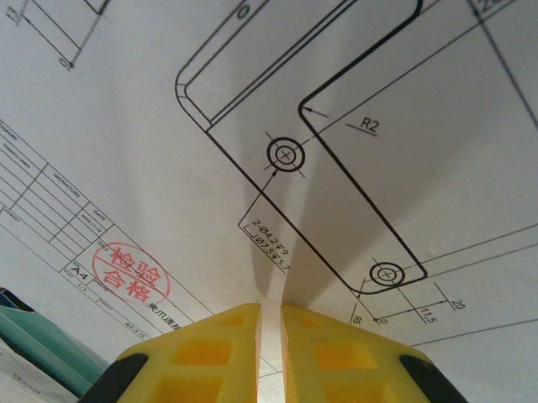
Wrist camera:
Specify the displacement of the fingertips to the drawing sheet at (169, 126), resolved along the gripper's left-right, up-down and forward-back axes. (Unit: centimetres) Answer in a sentence.
Answer:
The arm brings its fingertips to the drawing sheet at (169, 126) by translating the gripper 2.2 cm to the left, 5.5 cm up and 0.2 cm forward.
